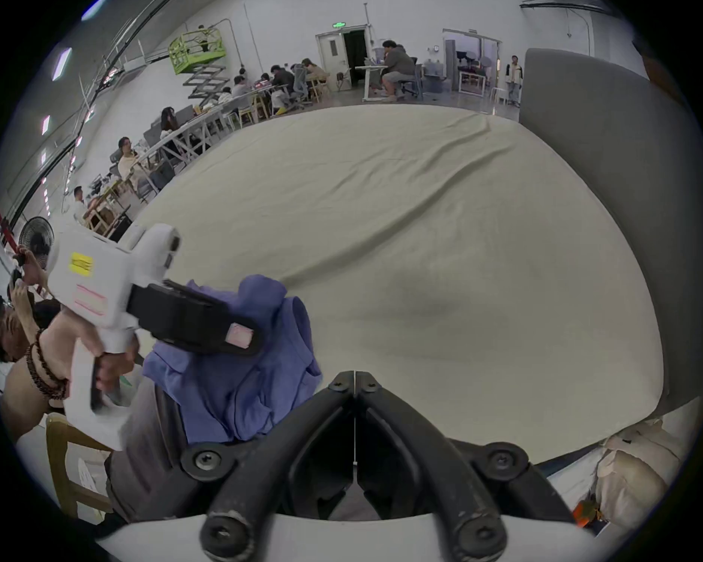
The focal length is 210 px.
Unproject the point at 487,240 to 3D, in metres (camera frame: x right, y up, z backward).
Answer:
(0.221, 0.065, -0.295)

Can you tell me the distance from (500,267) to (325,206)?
32.6 cm

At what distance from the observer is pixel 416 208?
0.353 meters

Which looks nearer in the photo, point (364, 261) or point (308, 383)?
point (308, 383)

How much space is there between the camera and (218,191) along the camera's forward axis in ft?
1.779

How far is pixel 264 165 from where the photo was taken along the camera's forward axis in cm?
57.7

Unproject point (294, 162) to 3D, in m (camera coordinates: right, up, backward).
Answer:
(-0.165, 0.346, -0.545)

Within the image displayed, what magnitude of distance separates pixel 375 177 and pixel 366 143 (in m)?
0.225

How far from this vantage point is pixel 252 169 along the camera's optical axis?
1.903 ft

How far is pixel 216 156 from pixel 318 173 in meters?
0.801

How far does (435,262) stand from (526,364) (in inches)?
7.38

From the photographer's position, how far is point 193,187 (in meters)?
0.637

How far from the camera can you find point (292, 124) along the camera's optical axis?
0.860 meters

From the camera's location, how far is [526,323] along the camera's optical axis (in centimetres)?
21.6

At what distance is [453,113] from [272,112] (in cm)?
460.0

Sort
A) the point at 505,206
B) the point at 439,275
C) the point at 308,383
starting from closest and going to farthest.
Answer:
1. the point at 308,383
2. the point at 439,275
3. the point at 505,206

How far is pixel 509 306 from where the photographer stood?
9.18 inches

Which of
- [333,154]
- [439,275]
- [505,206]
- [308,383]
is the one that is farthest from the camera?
[333,154]

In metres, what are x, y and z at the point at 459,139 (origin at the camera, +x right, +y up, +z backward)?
(0.346, 0.453, -0.527)

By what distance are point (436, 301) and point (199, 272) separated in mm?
424

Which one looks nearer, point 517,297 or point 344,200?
point 517,297

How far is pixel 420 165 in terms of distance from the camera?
44.0cm

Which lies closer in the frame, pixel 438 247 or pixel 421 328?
pixel 421 328
